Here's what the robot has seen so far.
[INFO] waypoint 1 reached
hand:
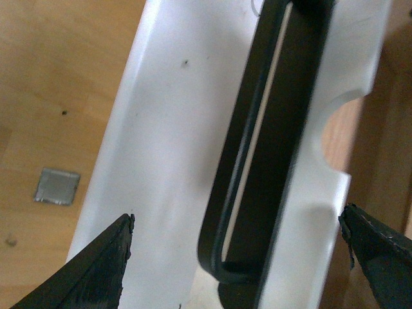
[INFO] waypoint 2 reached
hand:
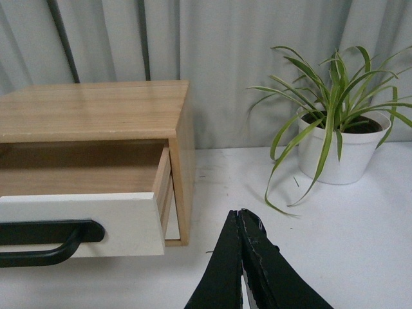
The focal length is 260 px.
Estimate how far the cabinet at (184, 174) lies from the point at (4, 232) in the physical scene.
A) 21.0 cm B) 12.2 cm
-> A)
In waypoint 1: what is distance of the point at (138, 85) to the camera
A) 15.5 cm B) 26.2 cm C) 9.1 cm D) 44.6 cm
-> B)
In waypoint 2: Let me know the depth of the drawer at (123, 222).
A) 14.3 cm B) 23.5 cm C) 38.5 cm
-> B)
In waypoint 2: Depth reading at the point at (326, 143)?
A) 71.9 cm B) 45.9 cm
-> B)
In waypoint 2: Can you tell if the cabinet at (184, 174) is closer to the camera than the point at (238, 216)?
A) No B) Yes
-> A)
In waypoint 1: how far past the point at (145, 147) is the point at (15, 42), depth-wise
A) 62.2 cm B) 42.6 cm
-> A)
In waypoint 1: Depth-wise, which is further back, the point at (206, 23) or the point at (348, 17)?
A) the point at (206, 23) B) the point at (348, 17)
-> A)
